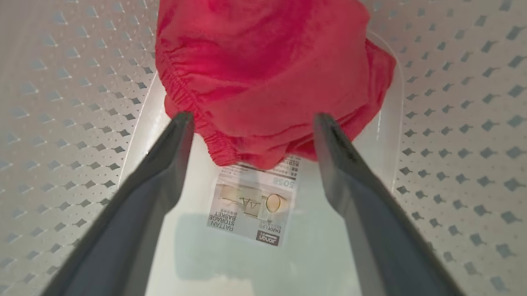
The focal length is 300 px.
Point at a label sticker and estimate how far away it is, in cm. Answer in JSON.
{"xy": [252, 198], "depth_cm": 22.2}
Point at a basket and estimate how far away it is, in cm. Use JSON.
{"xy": [505, 221], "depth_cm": 13.3}
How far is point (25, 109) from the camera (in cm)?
12.6
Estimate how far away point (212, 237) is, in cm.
22.1
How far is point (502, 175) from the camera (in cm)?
13.9
